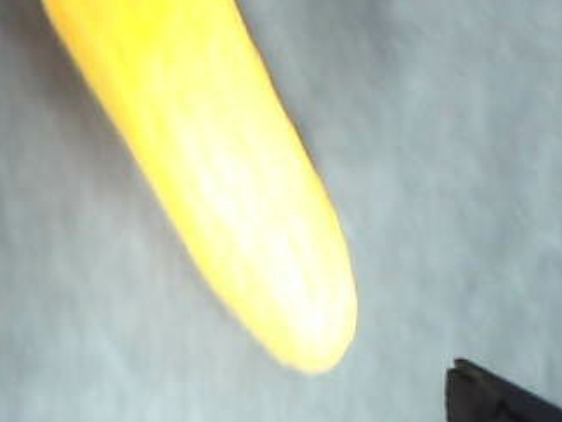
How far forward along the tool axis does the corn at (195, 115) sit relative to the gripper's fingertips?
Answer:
68 mm
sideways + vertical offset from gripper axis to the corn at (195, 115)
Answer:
right by 1 mm, then up by 32 mm
